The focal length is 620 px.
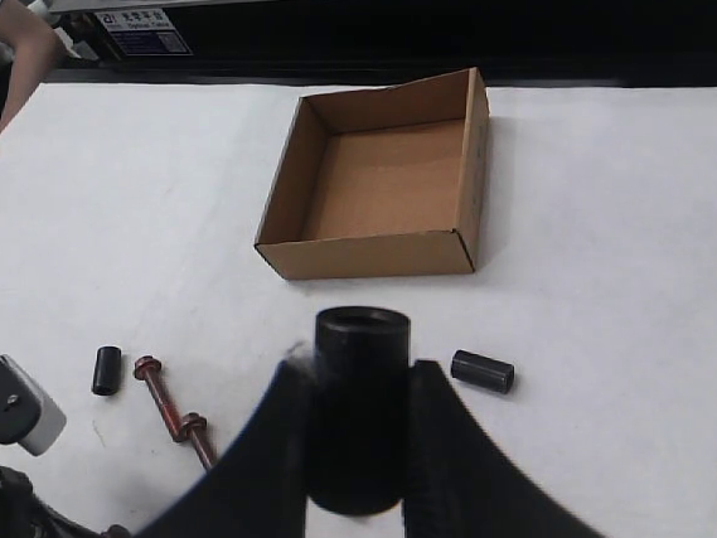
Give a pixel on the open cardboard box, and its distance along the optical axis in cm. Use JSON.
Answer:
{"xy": [382, 251], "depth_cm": 40.3}

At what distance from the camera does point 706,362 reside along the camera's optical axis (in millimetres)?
329

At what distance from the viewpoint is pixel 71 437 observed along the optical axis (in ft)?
1.523

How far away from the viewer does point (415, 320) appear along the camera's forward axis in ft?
1.336

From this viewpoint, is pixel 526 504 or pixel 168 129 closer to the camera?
pixel 526 504

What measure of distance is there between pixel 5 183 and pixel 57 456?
364 millimetres

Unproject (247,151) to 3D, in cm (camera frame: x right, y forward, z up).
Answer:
(-10.3, 56.1, 10.9)

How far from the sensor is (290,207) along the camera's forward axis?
0.474 m

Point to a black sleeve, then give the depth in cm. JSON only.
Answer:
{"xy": [362, 410], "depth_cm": 10.7}

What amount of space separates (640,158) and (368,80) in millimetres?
256

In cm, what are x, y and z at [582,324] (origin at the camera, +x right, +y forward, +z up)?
(13.2, 36.4, -3.2)

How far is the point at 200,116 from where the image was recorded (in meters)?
0.617

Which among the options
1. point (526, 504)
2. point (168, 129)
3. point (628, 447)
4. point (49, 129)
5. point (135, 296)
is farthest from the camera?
point (49, 129)

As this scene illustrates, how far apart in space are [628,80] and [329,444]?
0.437 m

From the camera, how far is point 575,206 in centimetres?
40.6

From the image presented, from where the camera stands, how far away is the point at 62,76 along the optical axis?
77.0 centimetres

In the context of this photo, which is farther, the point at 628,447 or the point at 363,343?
the point at 628,447

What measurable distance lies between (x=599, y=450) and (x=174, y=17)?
23.75 inches

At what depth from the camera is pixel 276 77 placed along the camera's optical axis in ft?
2.023
